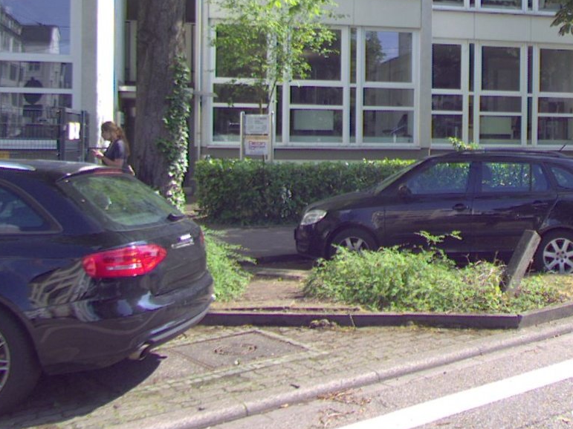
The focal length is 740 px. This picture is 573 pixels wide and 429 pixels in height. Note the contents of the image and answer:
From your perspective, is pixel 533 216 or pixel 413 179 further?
pixel 413 179

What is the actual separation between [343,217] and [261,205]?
4364 millimetres

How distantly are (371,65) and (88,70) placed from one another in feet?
35.2

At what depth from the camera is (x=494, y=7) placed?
19.7m

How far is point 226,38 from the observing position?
1449 centimetres

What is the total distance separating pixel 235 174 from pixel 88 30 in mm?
3562

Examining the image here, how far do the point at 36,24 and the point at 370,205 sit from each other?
11.7 metres

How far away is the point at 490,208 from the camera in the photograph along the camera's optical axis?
8461 millimetres

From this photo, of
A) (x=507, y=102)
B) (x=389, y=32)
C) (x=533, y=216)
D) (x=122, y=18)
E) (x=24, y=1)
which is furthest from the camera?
(x=507, y=102)

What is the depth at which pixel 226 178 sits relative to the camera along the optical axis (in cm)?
1304

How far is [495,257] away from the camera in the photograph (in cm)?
852

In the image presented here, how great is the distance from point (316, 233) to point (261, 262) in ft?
3.95

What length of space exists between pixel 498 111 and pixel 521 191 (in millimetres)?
12252

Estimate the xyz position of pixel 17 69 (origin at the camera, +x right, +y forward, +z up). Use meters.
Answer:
(-4.62, 13.24, 2.45)

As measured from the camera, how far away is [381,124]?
69.5 feet

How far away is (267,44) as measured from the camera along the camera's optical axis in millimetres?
17446

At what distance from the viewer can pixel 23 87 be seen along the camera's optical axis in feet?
43.6

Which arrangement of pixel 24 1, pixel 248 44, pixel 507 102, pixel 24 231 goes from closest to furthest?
pixel 24 231, pixel 248 44, pixel 24 1, pixel 507 102

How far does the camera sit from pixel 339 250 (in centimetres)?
893

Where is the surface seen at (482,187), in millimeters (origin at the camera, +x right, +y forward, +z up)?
(2316, 8521, 302)

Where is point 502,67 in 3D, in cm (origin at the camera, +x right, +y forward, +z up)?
(740, 2428, 482)

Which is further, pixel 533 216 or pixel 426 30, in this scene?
pixel 426 30

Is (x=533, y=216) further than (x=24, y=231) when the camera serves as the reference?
Yes
